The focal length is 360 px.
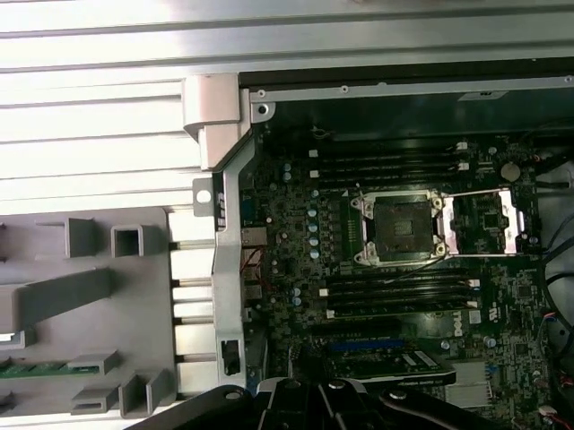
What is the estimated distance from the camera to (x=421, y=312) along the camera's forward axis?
0.343 m

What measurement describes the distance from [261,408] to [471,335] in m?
0.329

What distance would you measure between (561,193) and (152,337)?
0.462 metres

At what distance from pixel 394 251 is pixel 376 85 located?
19.1 centimetres

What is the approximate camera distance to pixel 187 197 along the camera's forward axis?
0.378m

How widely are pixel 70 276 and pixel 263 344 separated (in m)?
0.178

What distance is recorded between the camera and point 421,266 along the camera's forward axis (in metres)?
0.358

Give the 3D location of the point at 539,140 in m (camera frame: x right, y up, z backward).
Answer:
(0.274, 0.086, -0.379)

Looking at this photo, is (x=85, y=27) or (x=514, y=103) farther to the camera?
(x=85, y=27)

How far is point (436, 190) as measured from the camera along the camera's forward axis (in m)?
0.359

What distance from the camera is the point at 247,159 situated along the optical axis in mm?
226

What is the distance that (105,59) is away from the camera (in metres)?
0.381

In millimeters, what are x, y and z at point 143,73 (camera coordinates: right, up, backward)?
(-154, 159, -381)

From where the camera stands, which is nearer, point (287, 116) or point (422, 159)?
point (287, 116)

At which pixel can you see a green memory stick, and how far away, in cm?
(44, 367), 35.0 cm

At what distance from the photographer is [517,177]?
363 mm

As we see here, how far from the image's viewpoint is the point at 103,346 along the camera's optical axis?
0.367 meters

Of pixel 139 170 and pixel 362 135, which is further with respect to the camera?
pixel 139 170
